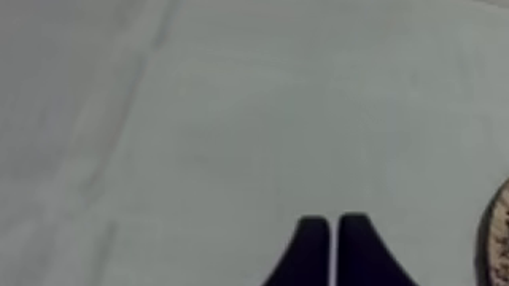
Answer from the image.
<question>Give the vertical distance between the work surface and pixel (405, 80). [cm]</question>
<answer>0.0 cm</answer>
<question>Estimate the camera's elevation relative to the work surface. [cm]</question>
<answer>28.4 cm</answer>
